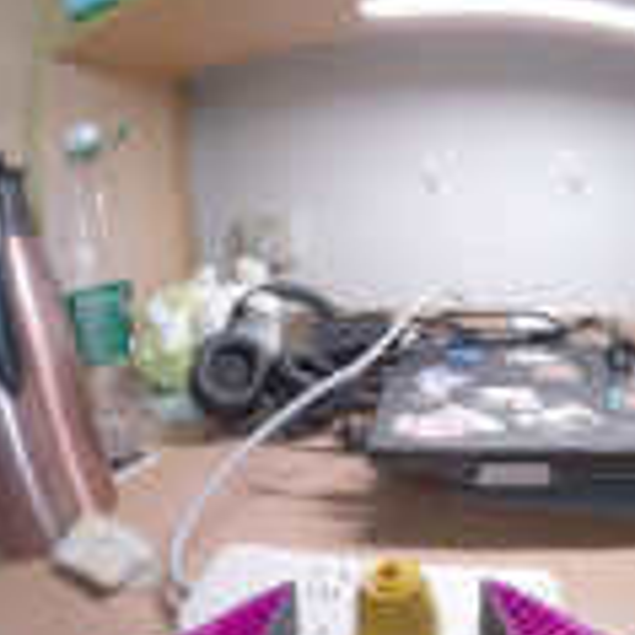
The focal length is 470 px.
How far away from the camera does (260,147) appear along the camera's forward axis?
0.76 meters

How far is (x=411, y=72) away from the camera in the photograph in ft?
2.16

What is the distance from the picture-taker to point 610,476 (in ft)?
0.79

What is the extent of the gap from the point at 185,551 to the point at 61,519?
0.10 meters

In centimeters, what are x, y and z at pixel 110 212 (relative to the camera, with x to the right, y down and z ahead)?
(-19.8, -10.7, 41.1)

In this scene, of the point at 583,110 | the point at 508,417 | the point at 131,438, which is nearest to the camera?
the point at 508,417

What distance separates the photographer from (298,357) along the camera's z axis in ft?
1.51

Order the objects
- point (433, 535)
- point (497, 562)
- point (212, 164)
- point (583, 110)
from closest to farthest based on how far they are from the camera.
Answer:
point (497, 562)
point (433, 535)
point (583, 110)
point (212, 164)

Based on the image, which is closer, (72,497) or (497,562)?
(497,562)

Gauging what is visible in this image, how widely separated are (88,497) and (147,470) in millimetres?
91

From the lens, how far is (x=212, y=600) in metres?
0.20

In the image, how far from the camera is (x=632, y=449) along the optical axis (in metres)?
0.23

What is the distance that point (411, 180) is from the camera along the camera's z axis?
69.6cm

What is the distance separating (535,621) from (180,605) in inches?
8.16

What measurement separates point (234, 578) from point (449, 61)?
28.52 inches

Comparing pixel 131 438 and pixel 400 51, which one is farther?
pixel 400 51

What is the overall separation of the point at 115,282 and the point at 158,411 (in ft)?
0.57

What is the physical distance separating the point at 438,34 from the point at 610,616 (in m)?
0.76

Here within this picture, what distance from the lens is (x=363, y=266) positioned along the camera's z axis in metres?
0.75

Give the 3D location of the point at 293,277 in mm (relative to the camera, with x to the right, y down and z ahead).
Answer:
(-41, -69, 785)

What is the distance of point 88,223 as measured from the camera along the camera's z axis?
0.40 meters

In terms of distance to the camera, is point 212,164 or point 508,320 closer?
point 508,320

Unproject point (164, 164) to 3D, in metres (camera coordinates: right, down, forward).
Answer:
(-0.228, -0.233, 0.646)
